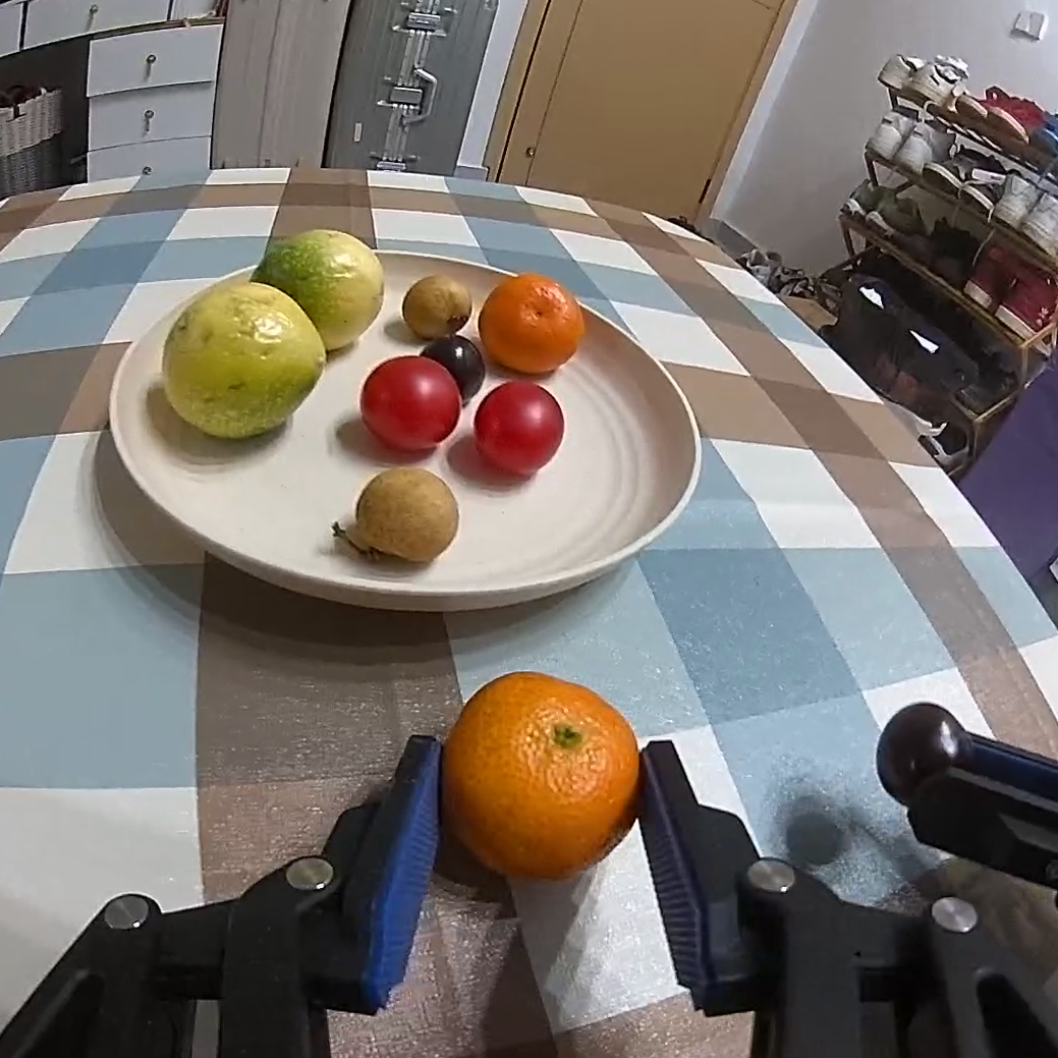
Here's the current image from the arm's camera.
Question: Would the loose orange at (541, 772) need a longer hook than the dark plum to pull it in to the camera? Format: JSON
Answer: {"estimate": "no"}

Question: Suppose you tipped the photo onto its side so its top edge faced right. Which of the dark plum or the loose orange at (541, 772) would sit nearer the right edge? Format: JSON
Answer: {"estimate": "the dark plum"}

